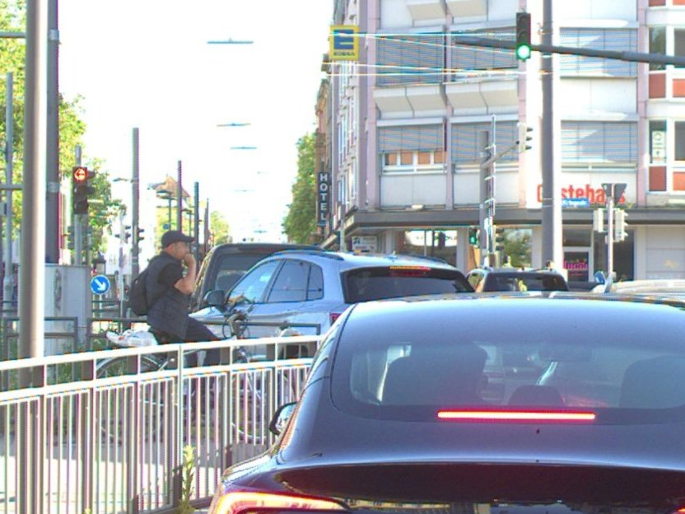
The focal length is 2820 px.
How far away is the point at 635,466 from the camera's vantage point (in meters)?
6.82

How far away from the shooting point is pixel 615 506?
6.84 meters

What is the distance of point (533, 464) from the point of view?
22.4 feet

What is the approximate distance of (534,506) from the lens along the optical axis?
6.86 metres

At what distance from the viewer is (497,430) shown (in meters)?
7.23

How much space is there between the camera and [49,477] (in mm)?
12443

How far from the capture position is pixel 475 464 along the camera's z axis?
6.90m

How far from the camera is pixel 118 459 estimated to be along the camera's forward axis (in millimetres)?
13175

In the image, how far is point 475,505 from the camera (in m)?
6.89
